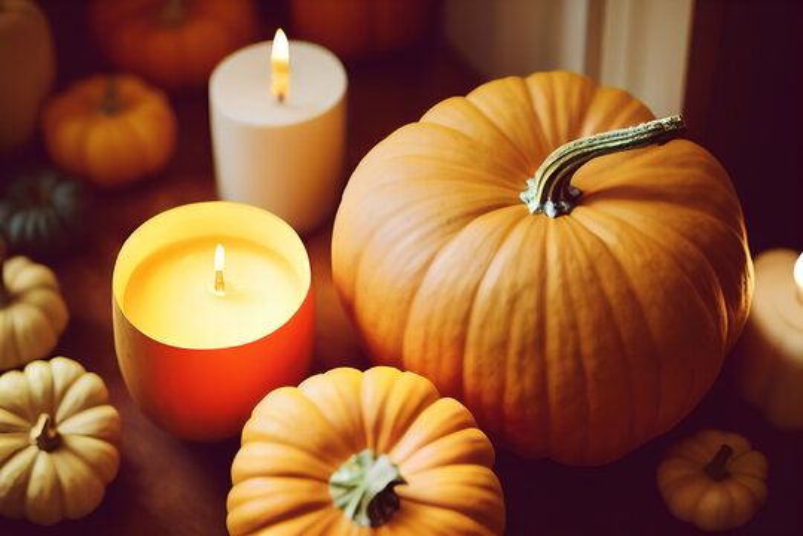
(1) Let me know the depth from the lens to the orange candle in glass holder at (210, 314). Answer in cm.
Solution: about 69.8 centimetres
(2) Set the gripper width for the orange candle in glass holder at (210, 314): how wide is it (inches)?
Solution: about 3.6 inches
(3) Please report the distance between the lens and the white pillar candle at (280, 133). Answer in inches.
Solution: about 29.8 inches
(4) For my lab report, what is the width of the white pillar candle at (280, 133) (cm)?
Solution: about 6.6 centimetres
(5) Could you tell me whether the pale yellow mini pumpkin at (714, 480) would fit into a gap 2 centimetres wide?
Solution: no
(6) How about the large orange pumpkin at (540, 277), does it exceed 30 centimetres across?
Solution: no
